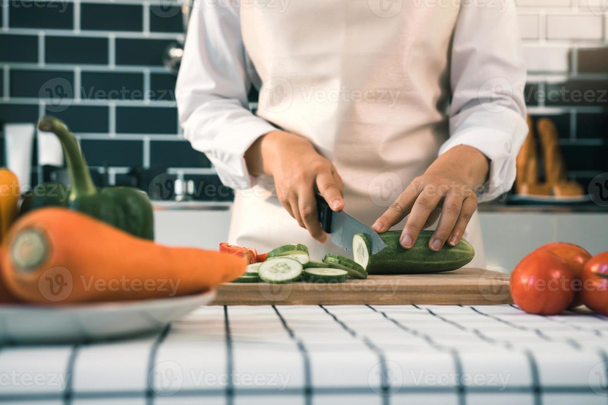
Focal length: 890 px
(1) The green bell pepper or the whole cucumber: which one is nearer the camera?
Solution: the green bell pepper
(2) need width of the whole cucumber
In centimetres, please.
Solution: approximately 5 centimeters
(3) Please tell me how long the cucumber slice @ (346, 265) is. In centimetres, please.
Solution: approximately 5 centimeters
(4) How wide must the gripper open to fit around the red tomato @ (542, 283)? In centimetres, please.
Solution: approximately 6 centimeters
(5) What's the physical length of the whole cucumber? In centimetres, please.
Solution: approximately 13 centimeters
(6) Estimate how far from the lens the cucumber slice @ (346, 265) is. In centimetres, please.
Solution: approximately 103 centimeters
(7) Which of the two, the kitchen knife or the red tomato @ (542, 283), is further from the camera?
Solution: the kitchen knife
(8) Straight-line distance, the cucumber slice @ (346, 265) to the kitchen knife @ (345, 227)? In centimetres, please.
Solution: approximately 12 centimeters
